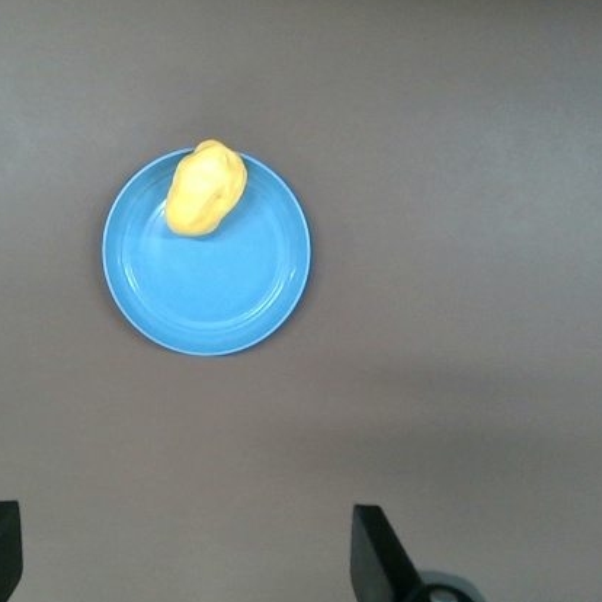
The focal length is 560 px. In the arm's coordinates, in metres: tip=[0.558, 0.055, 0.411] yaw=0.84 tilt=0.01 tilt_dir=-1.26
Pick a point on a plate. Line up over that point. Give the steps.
Plate: at (214, 294)
Where the gripper would land: (216, 321)
Error right in the image: about -0.003 m
Error up in the image: about 0.027 m
Image right, in the arm's axes = (cos(yaw), sin(yaw)) = (cos(0.84), sin(0.84)) = (0.667, 0.745)
Image up, in the arm's axes = (-sin(yaw), cos(yaw)) = (-0.745, 0.667)
Move = error right * image right + error up * image up = -0.003 * (0.667, 0.745) + 0.027 * (-0.745, 0.667) = (-0.022, 0.016) m
Goal = tip + move = (0.558, 0.055) + (-0.022, 0.016) = (0.536, 0.071) m
Distance to move = sqrt((-0.022)^2 + 0.016^2) = 0.027 m
Lined up before moving (within 0.02 m)? 0.027 >= 0.02, so no
